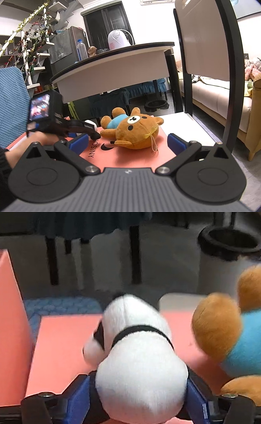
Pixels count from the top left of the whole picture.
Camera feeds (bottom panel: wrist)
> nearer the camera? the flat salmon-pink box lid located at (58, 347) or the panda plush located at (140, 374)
the panda plush
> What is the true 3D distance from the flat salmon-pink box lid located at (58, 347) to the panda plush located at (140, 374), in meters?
about 0.163 m
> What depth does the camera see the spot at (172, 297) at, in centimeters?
about 40.3 cm
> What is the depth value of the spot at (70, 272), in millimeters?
about 1361 mm
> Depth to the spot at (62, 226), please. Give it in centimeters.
about 106.4 cm
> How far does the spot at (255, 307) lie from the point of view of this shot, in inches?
about 8.9 in
